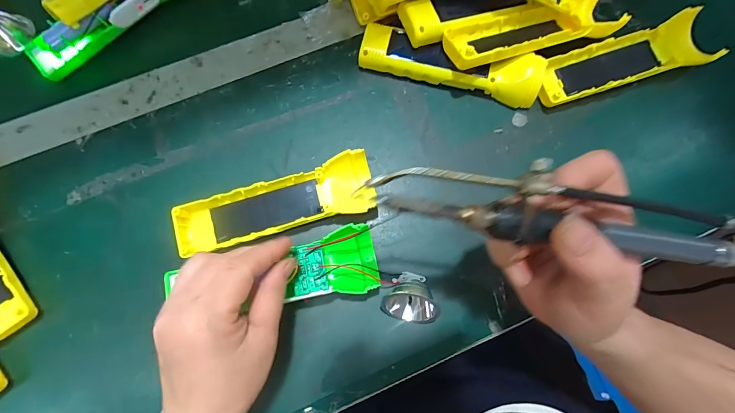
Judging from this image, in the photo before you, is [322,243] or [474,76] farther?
[474,76]

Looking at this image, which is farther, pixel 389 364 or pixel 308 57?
pixel 308 57

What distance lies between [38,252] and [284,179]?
21.9cm

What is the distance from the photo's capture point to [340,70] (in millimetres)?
334

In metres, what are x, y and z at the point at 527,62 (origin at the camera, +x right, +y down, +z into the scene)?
(0.143, -0.128, 0.311)

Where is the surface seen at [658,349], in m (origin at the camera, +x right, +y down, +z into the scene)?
(0.187, 0.092, 0.225)

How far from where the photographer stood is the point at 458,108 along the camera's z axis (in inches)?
12.89

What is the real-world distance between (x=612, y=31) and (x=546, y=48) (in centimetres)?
7.0

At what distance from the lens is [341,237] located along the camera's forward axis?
274 millimetres

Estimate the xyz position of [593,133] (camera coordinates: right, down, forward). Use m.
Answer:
(0.210, -0.068, 0.325)

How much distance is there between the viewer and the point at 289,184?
29.5 cm

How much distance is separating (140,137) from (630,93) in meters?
0.462

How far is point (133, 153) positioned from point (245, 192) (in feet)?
0.396

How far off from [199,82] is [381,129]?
17.8cm

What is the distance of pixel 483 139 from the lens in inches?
12.64

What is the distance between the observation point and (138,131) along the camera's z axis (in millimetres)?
320

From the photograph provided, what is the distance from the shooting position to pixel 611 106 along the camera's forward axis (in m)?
0.331

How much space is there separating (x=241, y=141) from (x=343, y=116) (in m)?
0.095

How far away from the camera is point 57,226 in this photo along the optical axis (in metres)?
0.300

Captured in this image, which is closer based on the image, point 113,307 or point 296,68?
point 113,307

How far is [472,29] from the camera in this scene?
1.033ft
